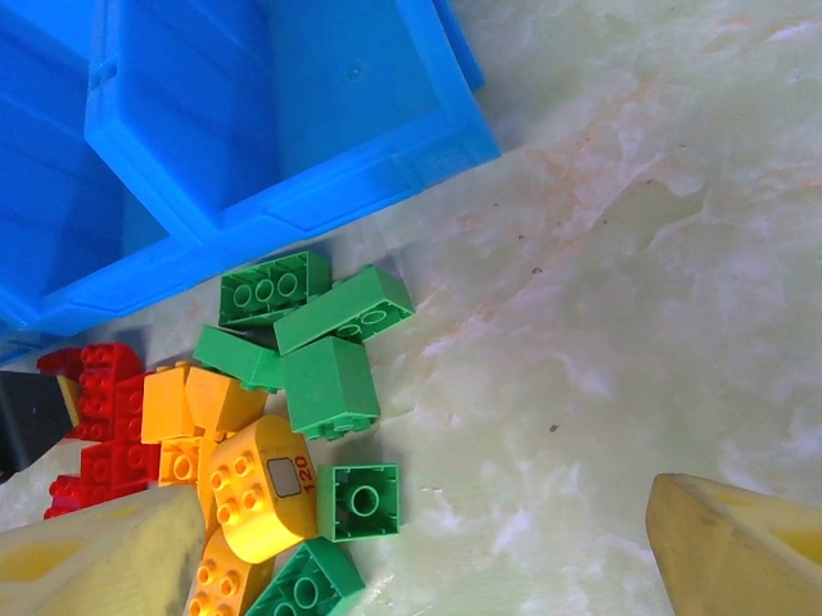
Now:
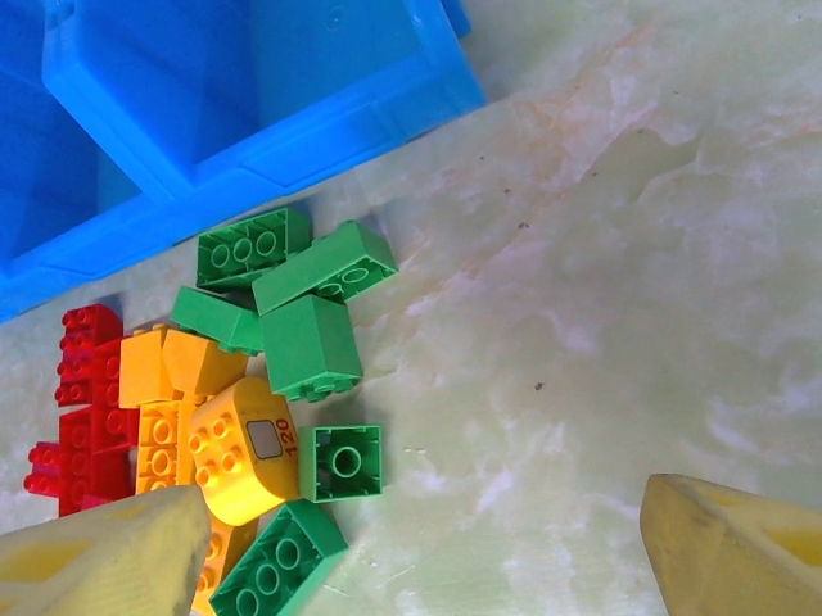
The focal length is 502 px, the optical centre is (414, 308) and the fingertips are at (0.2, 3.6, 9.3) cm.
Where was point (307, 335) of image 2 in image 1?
[327, 375]
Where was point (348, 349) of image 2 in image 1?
[367, 389]
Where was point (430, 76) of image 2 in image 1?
[447, 130]
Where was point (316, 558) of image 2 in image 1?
[333, 597]
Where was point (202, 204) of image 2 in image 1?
[226, 247]
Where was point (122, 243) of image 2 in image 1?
[148, 282]
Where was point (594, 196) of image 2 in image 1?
[604, 244]
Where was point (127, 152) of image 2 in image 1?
[160, 201]
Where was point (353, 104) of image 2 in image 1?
[374, 156]
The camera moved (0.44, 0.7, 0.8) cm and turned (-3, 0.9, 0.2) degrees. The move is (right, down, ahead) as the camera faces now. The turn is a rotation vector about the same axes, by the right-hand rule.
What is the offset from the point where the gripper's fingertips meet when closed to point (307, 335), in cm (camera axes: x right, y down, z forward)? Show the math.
Match in image 1: (327, 375)
Lens distortion: small
Without the rotation = (327, 375) rotated by (3, -0.9, -0.2) degrees = (320, 349)
Shift in y = 349 - 335 = 14 px
Pixels from centre = 349 - 308 = 41 px
Depth = (focal length * move down - pixels from centre * move ahead) / shift = (502 * 0.7 - 41 * 0.8) / 14 = (351.4 - 32.8) / 14 = 318.6 / 14 = 22.8 cm
Right of the camera = (x - centre x) * depth / focal length = (307 - 414) * 22.8 / 502 = -4.9 cm
Down from the camera = (y - centre y) * depth / focal length = (335 - 308) * 22.8 / 502 = 1.2 cm
Offset = (right, down, depth) - fingertips = (-4.9, 1.2, 22.8) - (0.2, 3.6, 9.3) = (-5.1, -2.4, 13.5) cm
Between the fingers? no
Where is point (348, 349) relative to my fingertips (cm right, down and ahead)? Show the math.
Match in image 1: (367, 389)
Lens distortion: small, but the shift is too small to rely on once the turn is undone
Depth by eye ~ 24.2 cm
Right of the camera = (x - centre x) * depth / focal length = (348 - 414) * 24.2 / 502 = -3.2 cm
Down from the camera = (y - centre y) * depth / focal length = (349 - 308) * 24.2 / 502 = 2.0 cm
Offset = (right, down, depth) - fingertips = (-3.2, 2.0, 24.2) - (0.2, 3.6, 9.3) = (-3.4, -1.6, 14.9) cm
Between the fingers? no
